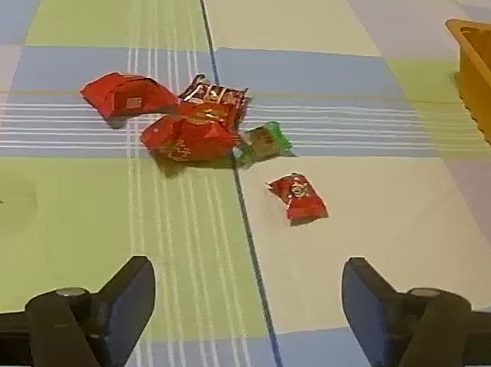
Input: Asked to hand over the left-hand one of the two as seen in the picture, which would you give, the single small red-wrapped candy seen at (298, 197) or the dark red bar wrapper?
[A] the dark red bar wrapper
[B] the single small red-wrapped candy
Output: A
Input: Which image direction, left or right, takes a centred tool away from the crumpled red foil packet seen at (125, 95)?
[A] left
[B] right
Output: B
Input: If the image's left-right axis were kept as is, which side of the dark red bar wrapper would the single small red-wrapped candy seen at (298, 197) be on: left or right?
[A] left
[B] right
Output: B
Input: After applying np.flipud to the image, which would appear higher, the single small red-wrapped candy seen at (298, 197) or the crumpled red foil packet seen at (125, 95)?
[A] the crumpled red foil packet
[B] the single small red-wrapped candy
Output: B
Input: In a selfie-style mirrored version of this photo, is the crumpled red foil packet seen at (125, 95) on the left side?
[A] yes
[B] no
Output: B
